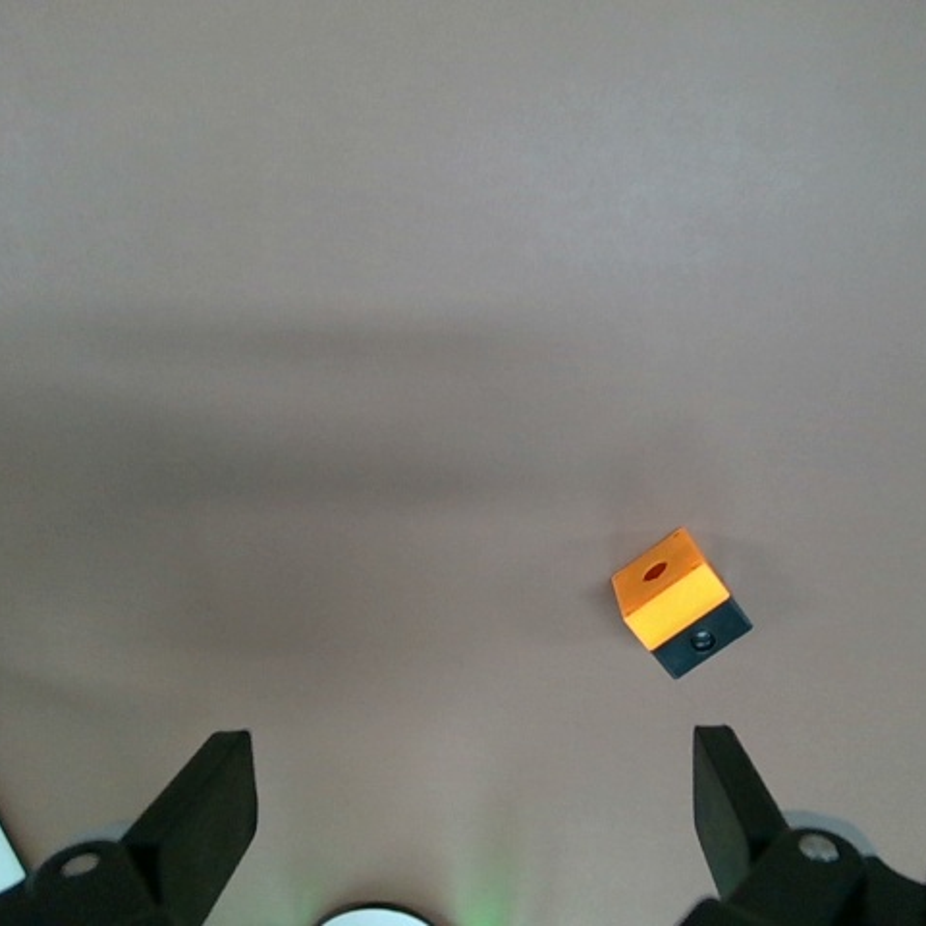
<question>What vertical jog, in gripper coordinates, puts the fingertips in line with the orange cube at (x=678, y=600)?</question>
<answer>The gripper should go 7.9 centimeters down.</answer>
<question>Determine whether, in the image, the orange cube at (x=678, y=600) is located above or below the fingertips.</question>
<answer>The orange cube at (x=678, y=600) appears above the fingertips in the image.</answer>
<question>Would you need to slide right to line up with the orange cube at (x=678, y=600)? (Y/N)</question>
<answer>Y</answer>
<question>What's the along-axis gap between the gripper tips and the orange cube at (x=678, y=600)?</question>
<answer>36.1 centimeters or so.</answer>
